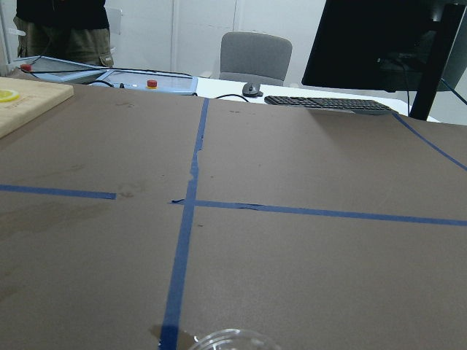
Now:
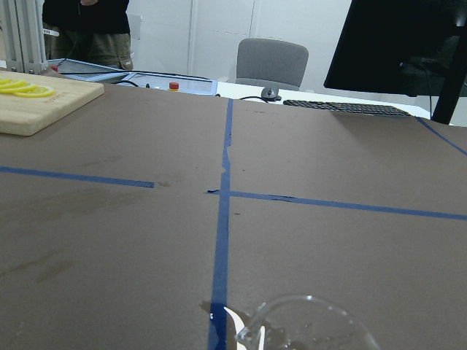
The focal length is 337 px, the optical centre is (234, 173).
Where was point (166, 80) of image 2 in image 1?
[144, 78]
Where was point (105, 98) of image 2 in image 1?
[75, 100]
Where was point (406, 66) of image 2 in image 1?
[384, 62]
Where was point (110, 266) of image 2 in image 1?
[58, 290]
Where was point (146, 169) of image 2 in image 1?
[109, 179]
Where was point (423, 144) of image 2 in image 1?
[398, 143]
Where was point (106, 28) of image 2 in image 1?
[84, 23]
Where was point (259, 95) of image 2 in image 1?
[239, 92]
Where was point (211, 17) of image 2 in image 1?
[194, 10]
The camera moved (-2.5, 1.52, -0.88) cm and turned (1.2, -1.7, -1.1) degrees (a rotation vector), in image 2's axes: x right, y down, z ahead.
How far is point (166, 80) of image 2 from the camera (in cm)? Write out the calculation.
Same point in image 1: (144, 78)
Lens distortion: small
Without the rotation = (144, 78) rotated by (-1.2, 1.7, 1.1) degrees = (157, 85)
Shift in x = 157 - 166 = -9 px, too small to triangulate
Depth ≈ 111.4 cm
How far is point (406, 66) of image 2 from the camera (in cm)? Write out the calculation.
Same point in image 1: (384, 62)
Lens distortion: small
Without the rotation = (384, 62) rotated by (-1.2, 1.7, 1.1) degrees = (397, 71)
Shift in x = 397 - 406 = -9 px, too small to triangulate
Depth ≈ 77.7 cm
